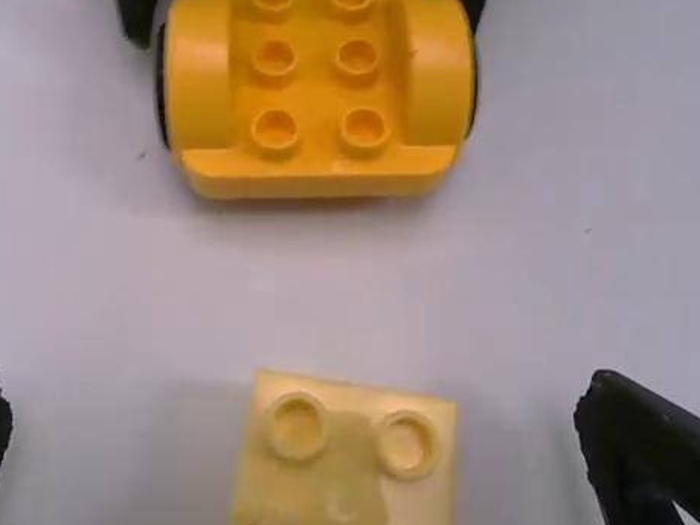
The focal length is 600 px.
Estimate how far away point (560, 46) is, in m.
0.149
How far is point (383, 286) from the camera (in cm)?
12.1
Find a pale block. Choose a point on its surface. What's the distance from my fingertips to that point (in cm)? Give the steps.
Where the fingertips would meet: pixel (290, 403), depth ≈ 9.5 cm
Pale block: pixel (343, 464), depth ≈ 8.8 cm
Ahead = object depth − fingertip depth = 8.8 − 9.5 = -0.7 cm
Right of the fingertips ≈ 0.8 cm
Down from the fingertips ≈ 0.7 cm
Distance = √(ahead² + right² + down²) = √((-0.7)² + 0.8² + 0.7²) = 1.3 cm
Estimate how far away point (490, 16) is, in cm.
15.3
